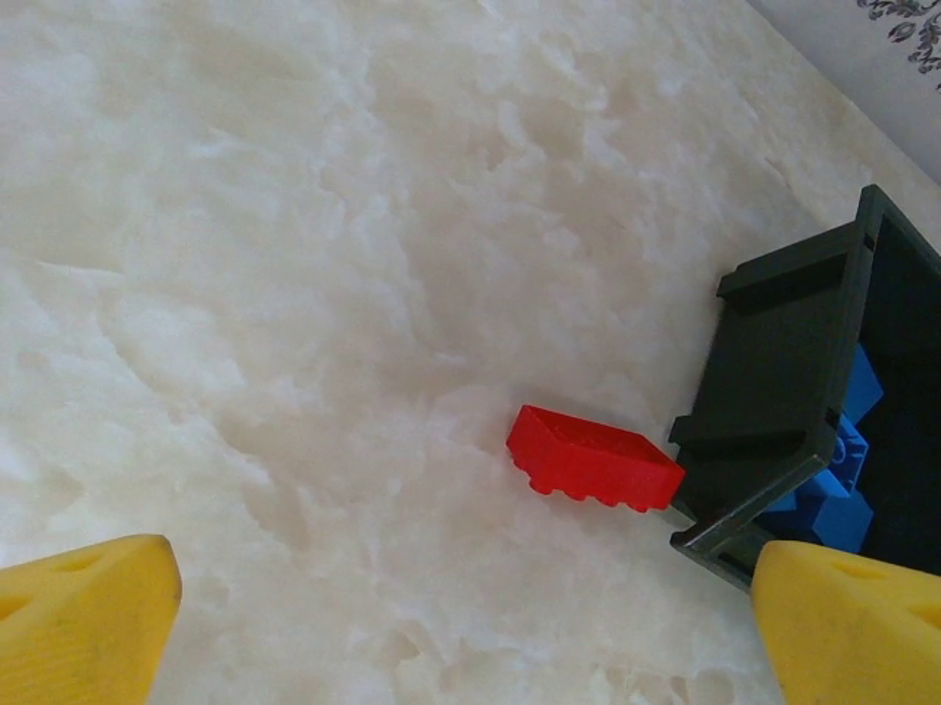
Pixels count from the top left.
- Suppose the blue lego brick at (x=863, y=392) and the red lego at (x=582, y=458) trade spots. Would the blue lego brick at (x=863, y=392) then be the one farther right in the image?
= no
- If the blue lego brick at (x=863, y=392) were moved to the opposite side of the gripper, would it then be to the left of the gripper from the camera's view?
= yes
